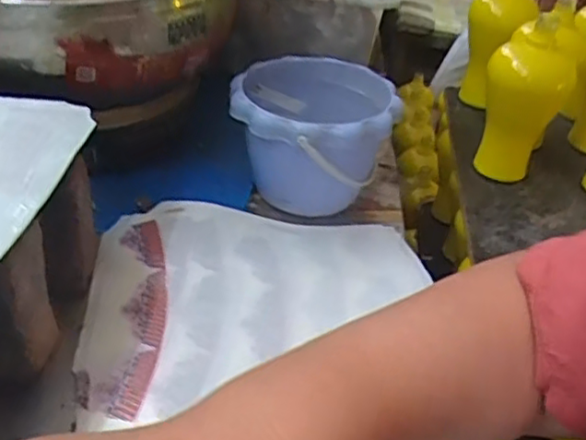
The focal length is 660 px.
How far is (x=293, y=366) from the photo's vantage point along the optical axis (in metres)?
0.262

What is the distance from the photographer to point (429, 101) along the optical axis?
191.0cm

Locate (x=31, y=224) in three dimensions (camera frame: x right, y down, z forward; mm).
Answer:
(-162, 3, 412)

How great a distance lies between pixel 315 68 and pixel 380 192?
0.142m

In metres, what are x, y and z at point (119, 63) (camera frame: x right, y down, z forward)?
(-0.140, -0.127, 0.535)

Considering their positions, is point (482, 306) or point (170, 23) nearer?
point (482, 306)

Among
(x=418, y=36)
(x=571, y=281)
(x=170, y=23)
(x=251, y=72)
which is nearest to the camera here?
(x=571, y=281)

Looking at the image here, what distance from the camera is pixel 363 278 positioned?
1.879ft

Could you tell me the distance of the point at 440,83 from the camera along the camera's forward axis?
223.0cm

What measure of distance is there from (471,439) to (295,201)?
1.151 ft

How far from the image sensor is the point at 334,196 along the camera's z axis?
2.005 ft

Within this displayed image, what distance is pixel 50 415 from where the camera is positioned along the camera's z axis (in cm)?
43.9

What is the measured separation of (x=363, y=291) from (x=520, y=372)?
10.33 inches

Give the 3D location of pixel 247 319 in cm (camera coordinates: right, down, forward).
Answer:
(-3.6, 7.9, 52.0)

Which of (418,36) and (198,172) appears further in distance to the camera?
(418,36)

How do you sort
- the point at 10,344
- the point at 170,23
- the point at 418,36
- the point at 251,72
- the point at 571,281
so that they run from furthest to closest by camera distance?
the point at 418,36
the point at 251,72
the point at 170,23
the point at 10,344
the point at 571,281

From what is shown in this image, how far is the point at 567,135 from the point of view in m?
0.953

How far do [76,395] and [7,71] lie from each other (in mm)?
263

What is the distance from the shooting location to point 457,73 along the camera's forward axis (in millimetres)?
2289

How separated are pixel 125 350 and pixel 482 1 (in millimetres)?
733

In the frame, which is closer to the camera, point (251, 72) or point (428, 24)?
point (251, 72)

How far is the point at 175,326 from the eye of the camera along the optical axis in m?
0.510

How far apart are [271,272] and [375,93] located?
0.691 feet
